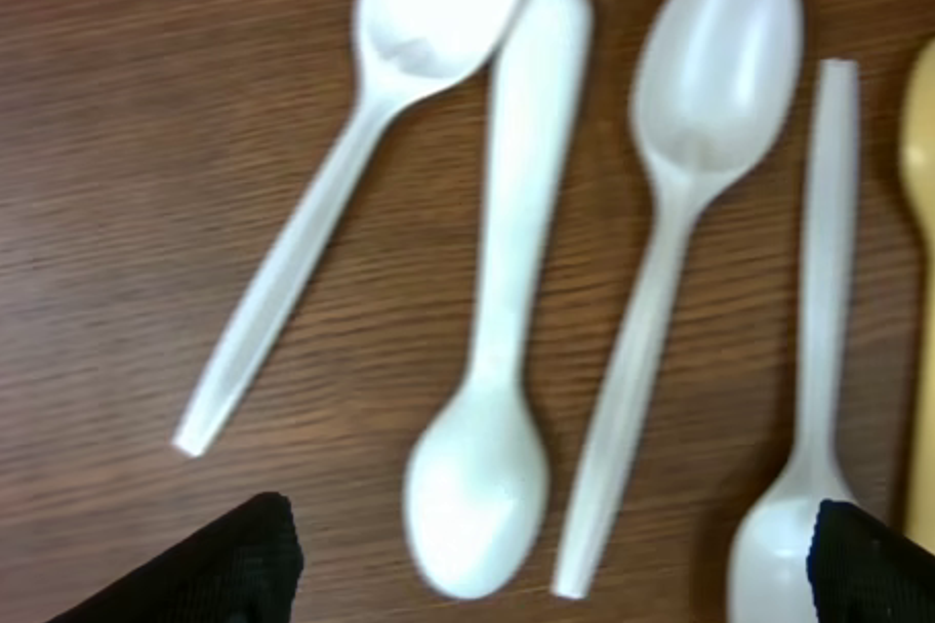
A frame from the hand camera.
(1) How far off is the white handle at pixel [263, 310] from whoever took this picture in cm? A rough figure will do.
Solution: roughly 17 centimeters
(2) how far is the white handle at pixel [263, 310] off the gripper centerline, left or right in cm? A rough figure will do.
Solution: 7 centimeters left
